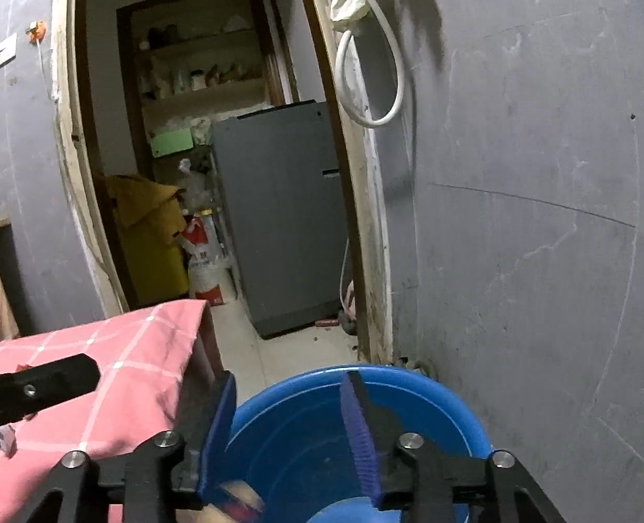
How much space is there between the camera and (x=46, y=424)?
0.557ft

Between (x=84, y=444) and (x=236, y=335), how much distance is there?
1198 millimetres

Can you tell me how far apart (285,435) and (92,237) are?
2.144 ft

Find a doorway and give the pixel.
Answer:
(209, 158)

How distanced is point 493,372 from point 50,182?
1128 mm

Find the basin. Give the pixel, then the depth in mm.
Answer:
[417,381], 302 mm

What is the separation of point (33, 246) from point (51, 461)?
2.324ft

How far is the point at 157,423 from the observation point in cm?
18.6

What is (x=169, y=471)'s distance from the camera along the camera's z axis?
6.0cm

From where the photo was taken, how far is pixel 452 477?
0.205 ft

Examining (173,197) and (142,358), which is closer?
(142,358)

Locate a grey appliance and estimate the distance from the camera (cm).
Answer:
[282,210], 111.5 cm

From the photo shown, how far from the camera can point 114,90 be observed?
1.449 m

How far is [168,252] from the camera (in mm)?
1534

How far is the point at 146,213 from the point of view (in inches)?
56.10

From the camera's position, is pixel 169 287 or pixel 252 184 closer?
pixel 252 184

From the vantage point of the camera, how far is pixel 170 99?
1626 mm

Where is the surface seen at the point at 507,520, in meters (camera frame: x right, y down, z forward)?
(0.046, 0.056, 0.045)

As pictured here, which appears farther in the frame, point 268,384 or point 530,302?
point 268,384

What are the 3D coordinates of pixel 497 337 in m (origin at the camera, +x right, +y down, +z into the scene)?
(0.377, 0.149, 0.590)
